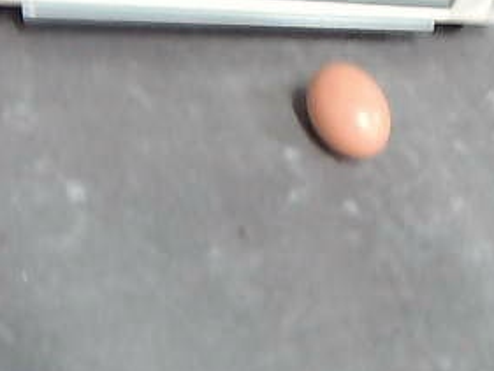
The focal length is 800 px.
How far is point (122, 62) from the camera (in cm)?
43.3
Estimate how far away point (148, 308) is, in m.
0.360
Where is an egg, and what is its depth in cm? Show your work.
Location: (348, 109)
Edges: (312, 76), (384, 148)
Size in the image = sqrt((384 - 312)^2 + (148 - 76)^2) = 102 px
Real size: about 5.8 cm
Depth = focal length * real size / size in the image = 800 * 5.8 / 102 = 45.5 cm
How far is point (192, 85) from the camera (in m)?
0.448
